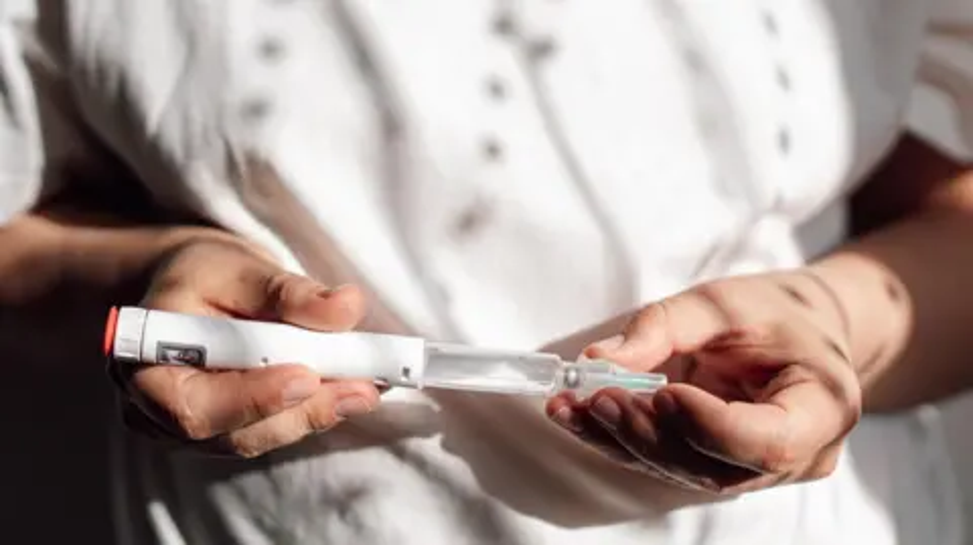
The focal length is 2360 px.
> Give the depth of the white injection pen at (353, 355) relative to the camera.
around 73.2 cm
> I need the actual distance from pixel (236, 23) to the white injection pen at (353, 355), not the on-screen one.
around 11.9 cm
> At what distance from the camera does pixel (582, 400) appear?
around 75.1 cm
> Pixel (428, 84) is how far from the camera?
around 76.6 cm
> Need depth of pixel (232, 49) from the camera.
around 76.7 cm
